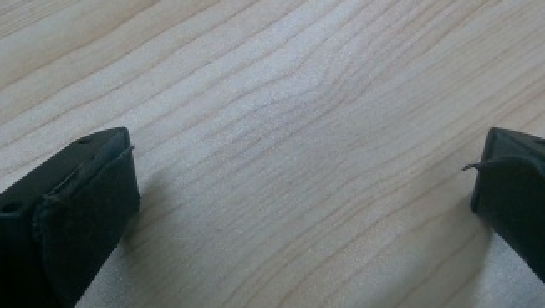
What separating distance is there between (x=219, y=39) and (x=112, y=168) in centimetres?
6.1

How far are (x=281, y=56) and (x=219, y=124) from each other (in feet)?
0.10

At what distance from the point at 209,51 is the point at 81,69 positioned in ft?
0.14

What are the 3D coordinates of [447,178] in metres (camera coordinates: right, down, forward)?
(0.050, 0.007, 0.102)

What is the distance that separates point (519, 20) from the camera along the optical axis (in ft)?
0.40

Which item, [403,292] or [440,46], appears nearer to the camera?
[403,292]

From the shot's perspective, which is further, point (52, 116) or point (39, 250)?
point (52, 116)

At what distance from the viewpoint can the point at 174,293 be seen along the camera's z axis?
0.297 feet

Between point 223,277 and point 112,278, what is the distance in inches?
1.10

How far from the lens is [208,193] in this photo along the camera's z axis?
3.95 inches

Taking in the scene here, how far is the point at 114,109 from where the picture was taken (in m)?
0.11

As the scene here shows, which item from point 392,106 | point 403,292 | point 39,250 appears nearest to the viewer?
point 39,250

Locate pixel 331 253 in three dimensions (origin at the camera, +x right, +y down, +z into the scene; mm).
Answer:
(15, 26, 94)

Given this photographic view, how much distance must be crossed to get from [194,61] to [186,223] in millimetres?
52

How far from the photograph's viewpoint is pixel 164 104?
4.37 inches

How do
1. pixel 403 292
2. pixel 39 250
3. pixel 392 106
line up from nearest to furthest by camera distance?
1. pixel 39 250
2. pixel 403 292
3. pixel 392 106

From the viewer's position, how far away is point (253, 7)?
0.408 feet

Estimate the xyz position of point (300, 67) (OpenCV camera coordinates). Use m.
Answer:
(0.009, -0.028, 0.116)

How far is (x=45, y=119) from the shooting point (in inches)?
4.28

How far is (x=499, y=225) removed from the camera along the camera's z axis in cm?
8.1

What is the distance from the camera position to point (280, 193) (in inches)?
3.94
